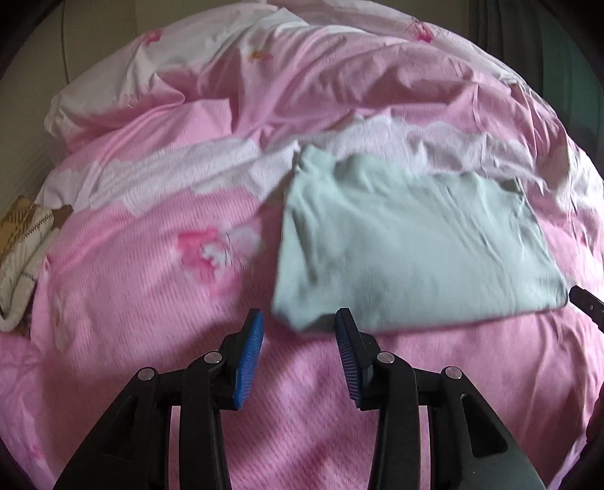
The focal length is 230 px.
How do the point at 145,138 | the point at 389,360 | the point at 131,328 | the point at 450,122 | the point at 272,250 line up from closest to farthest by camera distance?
the point at 389,360 < the point at 131,328 < the point at 272,250 < the point at 450,122 < the point at 145,138

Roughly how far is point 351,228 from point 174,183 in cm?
18.0

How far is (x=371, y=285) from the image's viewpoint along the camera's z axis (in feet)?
0.442

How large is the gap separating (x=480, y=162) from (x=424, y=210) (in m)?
0.169

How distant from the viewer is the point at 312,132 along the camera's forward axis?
0.796 ft

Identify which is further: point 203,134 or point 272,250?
point 203,134

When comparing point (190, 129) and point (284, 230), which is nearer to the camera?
point (284, 230)

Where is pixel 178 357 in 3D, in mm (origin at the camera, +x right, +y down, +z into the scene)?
(-69, 58, 111)

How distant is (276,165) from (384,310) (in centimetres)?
16.6

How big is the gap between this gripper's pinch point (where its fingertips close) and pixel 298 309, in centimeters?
0.5

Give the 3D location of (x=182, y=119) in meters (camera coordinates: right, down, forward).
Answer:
(-0.173, -0.205, 0.273)

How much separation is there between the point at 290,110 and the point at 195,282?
11.75 inches

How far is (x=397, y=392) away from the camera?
0.058m

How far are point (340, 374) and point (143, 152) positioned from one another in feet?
1.141

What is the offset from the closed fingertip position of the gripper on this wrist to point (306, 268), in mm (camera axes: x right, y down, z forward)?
(5, -27, 15)

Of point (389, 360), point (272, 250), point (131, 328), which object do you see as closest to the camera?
point (389, 360)

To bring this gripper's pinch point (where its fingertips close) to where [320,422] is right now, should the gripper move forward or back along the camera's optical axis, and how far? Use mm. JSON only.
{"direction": "back", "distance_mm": 33}

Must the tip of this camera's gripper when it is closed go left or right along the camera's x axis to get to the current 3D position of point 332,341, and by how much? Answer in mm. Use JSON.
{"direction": "right", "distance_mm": 19}

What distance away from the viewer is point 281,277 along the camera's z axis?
14.0 centimetres

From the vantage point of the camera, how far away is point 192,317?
0.420 ft

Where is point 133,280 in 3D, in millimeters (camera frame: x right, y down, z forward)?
(-117, 17, 135)

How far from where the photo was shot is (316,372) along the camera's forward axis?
0.116 meters

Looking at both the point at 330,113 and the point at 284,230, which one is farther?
the point at 330,113

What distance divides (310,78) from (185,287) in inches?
13.45

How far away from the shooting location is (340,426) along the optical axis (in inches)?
3.72

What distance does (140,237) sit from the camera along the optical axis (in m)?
0.159

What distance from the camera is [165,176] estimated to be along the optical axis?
0.212 metres
